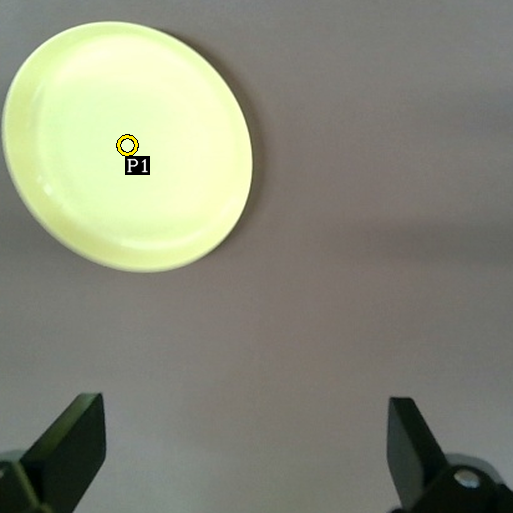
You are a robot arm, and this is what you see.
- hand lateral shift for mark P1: left: 4.1 inches
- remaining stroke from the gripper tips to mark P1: 8.5 inches
